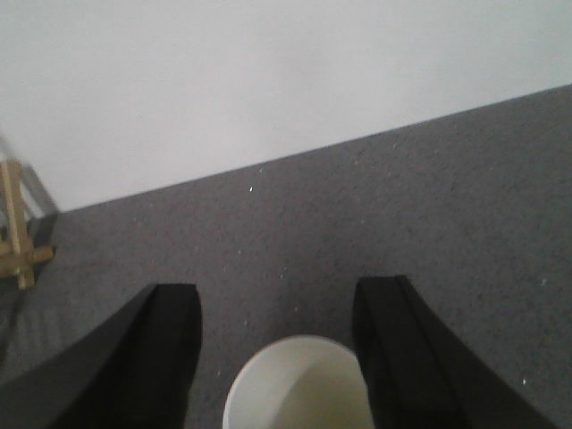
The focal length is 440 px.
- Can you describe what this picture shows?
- Two dark gripper fingers reach toward a pale, round-rimmed object like a cup on a dark speckled surface, with a light wooden object at the left and a plain pale wall behind.
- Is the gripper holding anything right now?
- It isn't clear from this view, but a pale, round-rimmed object sits between its two dark fingers.
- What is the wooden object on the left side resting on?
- The dark grey speckled surface
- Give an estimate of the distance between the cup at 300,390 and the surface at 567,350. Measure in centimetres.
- 21.9 cm.
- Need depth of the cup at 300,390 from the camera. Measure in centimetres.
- 29.8 cm.
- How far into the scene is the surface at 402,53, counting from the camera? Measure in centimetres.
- 52.3 cm.
